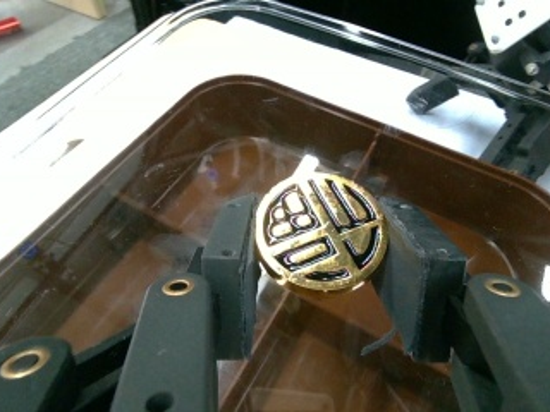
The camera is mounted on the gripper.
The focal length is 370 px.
Which is closer to where the photo was taken from, the spot at 212,52 or the divided brown pan located at 476,198? Use a full sentence.
Comparing how far the spot at 212,52 and the divided brown pan located at 476,198 are from the camera, the nearer is the divided brown pan located at 476,198.
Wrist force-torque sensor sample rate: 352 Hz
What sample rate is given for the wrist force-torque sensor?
The sample rate given is 352 Hz.
Please determine how far apart the spot at 525,254 and the spot at 153,66 are. [mm] Use a full sentence.
distance from the spot at 525,254 to the spot at 153,66 is roughly 369 mm
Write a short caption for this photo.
A robot gripper holds a round gold-and-black piece above a divided brown tray.
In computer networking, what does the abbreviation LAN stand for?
Local area network
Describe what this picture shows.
Two dark gripper fingers pinch a shiny round piece with a raised geometric pattern over a brown compartmented container, with white and grey surfaces behind it.
how far is the divided brown pan located at 476,198 from the spot at 212,52 in real life
[mm] Reply in plain English.
Straight-line distance, the spot at 212,52 to the divided brown pan located at 476,198: 304 mm.
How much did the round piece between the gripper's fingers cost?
I can't tell its price from a photo.
